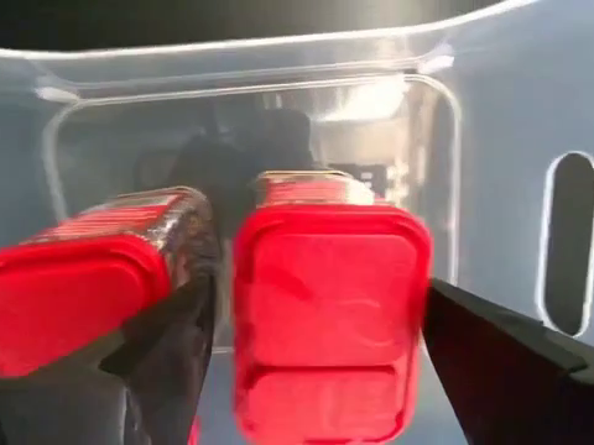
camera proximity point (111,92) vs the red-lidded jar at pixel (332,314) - The red-lidded jar at pixel (332,314).
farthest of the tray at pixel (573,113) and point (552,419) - The tray at pixel (573,113).
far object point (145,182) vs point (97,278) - Point (145,182).
